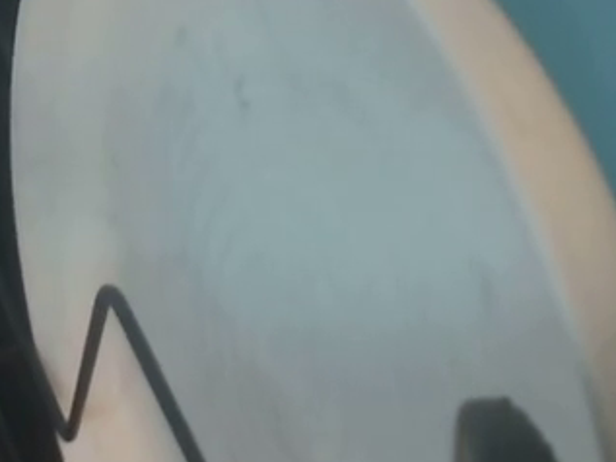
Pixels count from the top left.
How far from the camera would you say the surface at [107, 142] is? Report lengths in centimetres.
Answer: Depth: 23.7 centimetres.
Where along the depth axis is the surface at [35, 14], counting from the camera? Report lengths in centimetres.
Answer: About 22.6 centimetres from the camera.
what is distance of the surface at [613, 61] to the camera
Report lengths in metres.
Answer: It's 0.147 metres away.
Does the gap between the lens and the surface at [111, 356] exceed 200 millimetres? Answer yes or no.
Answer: Yes
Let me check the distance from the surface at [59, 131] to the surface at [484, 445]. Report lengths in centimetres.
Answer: ~16.4 centimetres
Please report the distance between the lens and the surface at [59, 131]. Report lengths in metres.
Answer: Maybe 0.245 metres.
